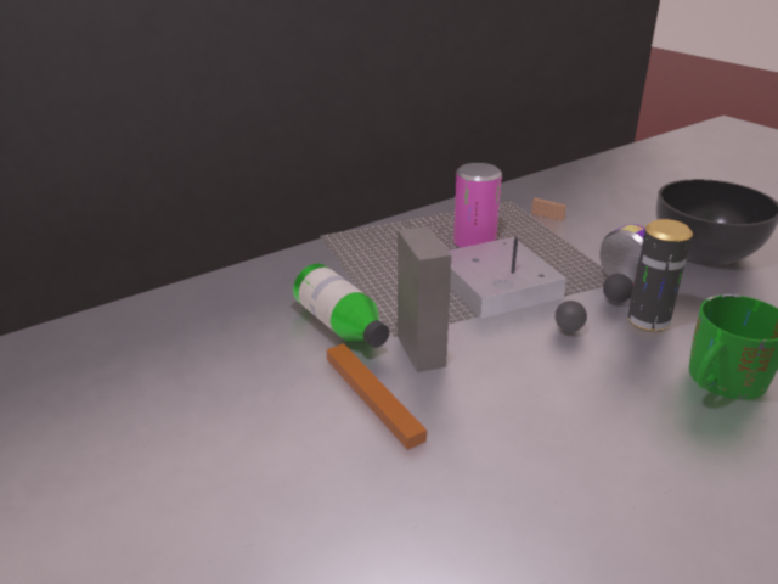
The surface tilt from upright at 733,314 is 1 deg.
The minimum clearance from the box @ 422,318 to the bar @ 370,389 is 54 mm.
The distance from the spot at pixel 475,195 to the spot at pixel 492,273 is 134 mm.
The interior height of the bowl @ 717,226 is 81 mm.
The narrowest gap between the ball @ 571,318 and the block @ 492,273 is 46 mm.
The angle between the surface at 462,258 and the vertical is 90 deg.
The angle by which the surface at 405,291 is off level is 90 deg.
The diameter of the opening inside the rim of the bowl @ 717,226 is 159 mm.
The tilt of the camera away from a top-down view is 59 deg.
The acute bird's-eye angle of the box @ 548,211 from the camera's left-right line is 33 deg.
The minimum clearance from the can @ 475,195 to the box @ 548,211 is 121 mm.
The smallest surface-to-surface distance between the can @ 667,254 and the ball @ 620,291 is 11 mm.
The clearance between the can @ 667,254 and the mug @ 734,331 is 54 mm.
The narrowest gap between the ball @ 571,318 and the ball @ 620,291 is 65 mm.
